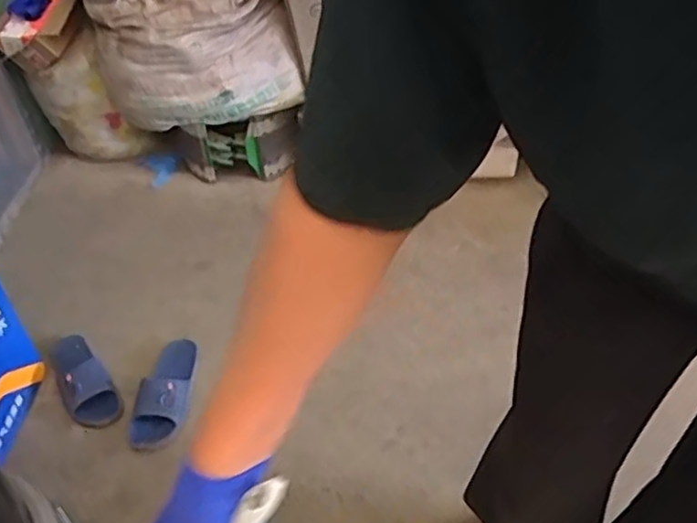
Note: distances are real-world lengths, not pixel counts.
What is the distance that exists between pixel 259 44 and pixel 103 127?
51.5cm

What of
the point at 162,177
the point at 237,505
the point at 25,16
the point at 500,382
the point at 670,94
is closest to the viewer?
the point at 670,94

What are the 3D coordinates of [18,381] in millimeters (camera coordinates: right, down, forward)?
(-658, 239, 1316)

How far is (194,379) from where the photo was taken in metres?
1.372

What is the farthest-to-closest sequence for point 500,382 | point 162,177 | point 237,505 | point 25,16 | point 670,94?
point 162,177
point 25,16
point 500,382
point 237,505
point 670,94

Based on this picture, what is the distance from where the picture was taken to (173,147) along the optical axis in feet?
6.134

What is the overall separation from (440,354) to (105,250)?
90.0 cm

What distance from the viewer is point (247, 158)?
1795 millimetres

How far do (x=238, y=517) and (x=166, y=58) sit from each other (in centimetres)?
127.5

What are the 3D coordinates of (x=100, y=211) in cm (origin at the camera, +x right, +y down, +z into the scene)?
(-68.2, -13.6, 180.4)

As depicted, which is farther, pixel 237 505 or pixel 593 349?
pixel 593 349

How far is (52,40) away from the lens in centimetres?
162.6

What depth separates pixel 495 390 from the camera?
4.584 ft

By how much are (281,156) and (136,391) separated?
0.760 m

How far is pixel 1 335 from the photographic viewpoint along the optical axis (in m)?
1.259

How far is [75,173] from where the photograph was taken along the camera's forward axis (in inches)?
75.23

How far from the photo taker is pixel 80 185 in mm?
1878

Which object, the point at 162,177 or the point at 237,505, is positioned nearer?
the point at 237,505

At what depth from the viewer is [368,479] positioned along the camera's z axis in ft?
4.174

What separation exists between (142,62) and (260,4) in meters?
0.313

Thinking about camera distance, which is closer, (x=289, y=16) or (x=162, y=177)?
(x=289, y=16)

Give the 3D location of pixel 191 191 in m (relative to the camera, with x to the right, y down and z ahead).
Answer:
(-0.434, -0.193, 1.825)

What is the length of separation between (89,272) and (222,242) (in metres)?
0.337
